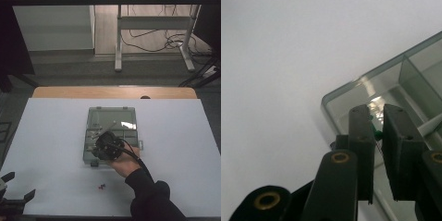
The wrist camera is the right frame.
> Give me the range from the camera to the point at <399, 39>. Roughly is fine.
195 mm
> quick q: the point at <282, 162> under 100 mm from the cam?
no
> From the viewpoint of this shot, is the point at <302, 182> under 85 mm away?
no
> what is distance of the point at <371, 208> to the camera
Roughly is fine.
148 mm
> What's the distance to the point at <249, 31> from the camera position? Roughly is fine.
228 mm
